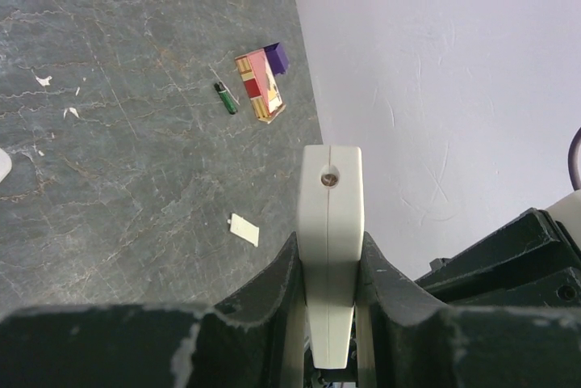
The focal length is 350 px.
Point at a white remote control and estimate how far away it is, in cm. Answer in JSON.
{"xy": [330, 210], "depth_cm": 10.3}
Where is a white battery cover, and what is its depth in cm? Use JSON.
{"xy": [244, 229], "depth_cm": 44.1}
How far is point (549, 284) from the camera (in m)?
0.179
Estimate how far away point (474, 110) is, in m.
0.753
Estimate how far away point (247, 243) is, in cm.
44.4
